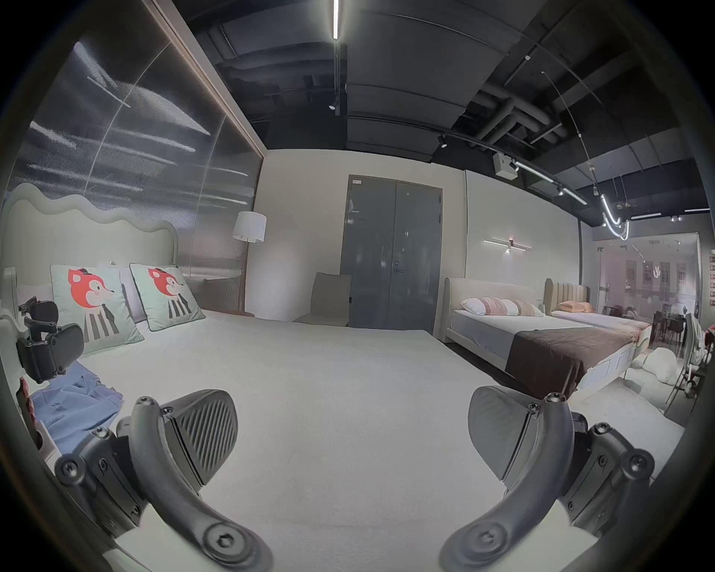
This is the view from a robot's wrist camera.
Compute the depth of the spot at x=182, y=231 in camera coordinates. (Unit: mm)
1400 millimetres

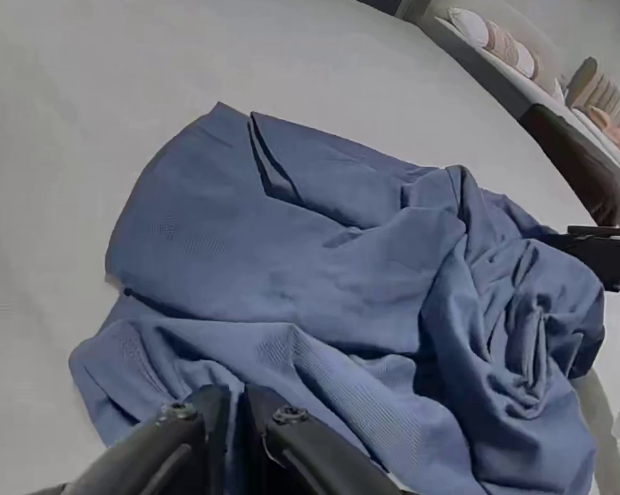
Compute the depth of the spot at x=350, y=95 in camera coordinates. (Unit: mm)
435 millimetres

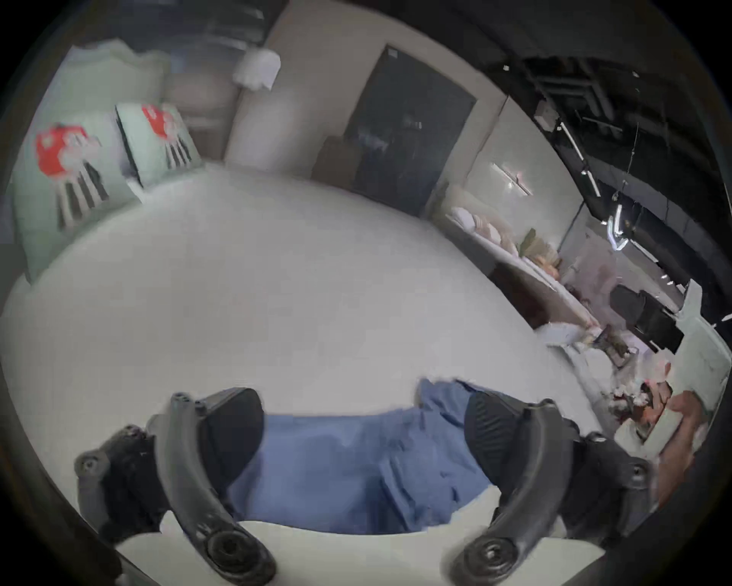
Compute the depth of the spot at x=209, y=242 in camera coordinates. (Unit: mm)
363 millimetres

